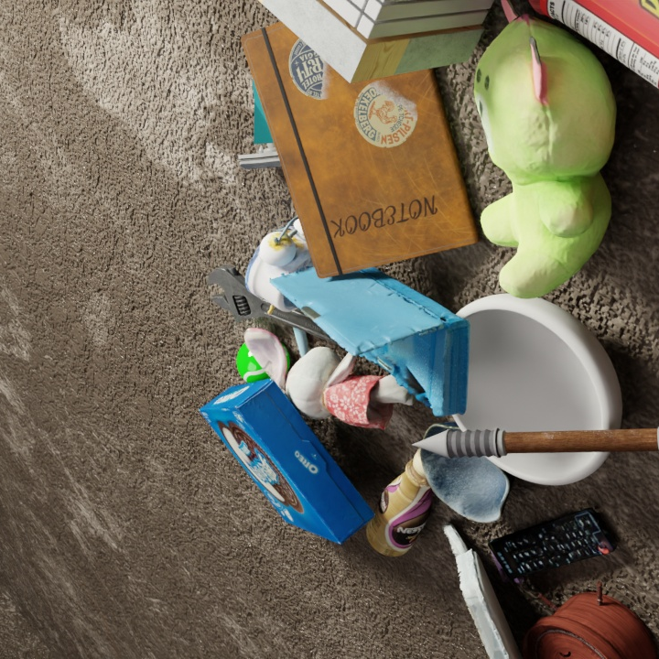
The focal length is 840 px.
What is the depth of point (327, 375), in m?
0.885
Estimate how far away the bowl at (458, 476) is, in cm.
84.4
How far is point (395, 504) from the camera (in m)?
0.914
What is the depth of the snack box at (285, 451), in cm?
101.6
